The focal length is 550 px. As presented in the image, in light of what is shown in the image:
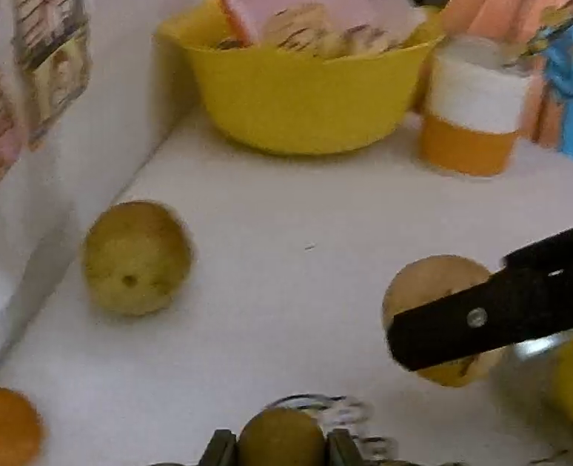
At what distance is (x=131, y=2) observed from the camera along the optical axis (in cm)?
32.5

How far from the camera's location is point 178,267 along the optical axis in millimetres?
238

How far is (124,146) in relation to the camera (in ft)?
1.148

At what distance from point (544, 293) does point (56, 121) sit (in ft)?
0.730

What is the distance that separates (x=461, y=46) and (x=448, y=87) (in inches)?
1.48

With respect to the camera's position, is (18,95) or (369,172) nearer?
(18,95)

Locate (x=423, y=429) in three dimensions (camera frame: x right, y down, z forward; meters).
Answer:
(0.056, 0.079, 0.209)

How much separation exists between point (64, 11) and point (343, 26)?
207 mm

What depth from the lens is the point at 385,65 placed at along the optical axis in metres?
0.350

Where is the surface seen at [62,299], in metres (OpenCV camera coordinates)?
(-0.112, 0.031, 0.258)

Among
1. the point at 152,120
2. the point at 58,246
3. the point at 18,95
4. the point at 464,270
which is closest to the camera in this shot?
the point at 464,270

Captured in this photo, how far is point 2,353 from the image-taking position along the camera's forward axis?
0.219 m

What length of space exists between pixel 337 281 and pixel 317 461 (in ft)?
0.527

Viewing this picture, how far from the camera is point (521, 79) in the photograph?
375mm

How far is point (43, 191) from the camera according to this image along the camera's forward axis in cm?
23.6

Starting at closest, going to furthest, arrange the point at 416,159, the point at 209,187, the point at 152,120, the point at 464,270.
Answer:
1. the point at 464,270
2. the point at 209,187
3. the point at 152,120
4. the point at 416,159

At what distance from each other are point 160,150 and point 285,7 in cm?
14.5

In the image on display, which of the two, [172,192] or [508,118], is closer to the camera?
[172,192]

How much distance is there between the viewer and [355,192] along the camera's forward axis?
1.244ft

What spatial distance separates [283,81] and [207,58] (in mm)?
57

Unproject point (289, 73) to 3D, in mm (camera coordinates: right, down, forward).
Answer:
(2, -102, 341)

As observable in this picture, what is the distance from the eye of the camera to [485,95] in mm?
380
